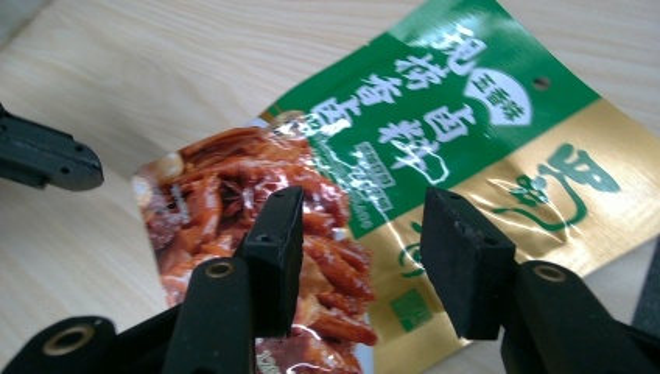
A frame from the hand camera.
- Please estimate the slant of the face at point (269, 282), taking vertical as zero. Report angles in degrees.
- 57 degrees.
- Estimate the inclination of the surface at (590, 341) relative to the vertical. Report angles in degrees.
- 42 degrees.
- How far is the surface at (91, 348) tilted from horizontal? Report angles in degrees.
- 57 degrees.
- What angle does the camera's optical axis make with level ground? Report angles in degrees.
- 64 degrees.
